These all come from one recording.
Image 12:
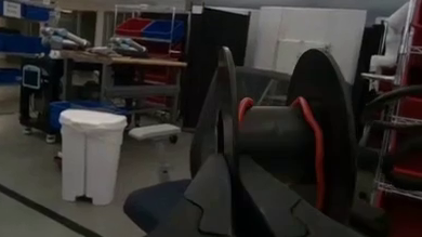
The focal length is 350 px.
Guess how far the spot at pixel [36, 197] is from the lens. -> approximately 2.4 meters
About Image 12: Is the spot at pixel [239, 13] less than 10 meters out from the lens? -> yes
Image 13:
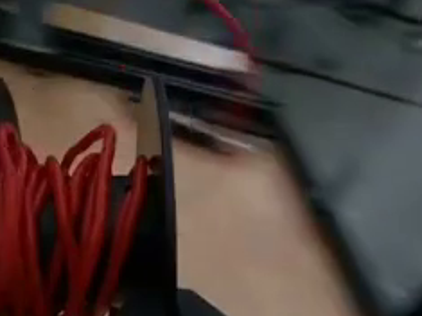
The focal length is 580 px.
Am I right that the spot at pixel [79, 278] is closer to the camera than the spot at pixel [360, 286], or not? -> yes
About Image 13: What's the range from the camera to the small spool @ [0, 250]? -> approximately 0.1 meters
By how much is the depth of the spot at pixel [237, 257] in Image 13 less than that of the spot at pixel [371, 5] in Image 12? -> 4.2 meters
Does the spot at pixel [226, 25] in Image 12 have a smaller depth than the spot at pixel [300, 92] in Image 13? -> no
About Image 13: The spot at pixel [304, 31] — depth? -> approximately 3.7 meters
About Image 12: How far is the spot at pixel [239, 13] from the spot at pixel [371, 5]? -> approximately 1.8 meters
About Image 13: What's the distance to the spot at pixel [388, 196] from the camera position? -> approximately 2.5 meters
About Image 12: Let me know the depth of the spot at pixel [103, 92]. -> approximately 3.3 meters
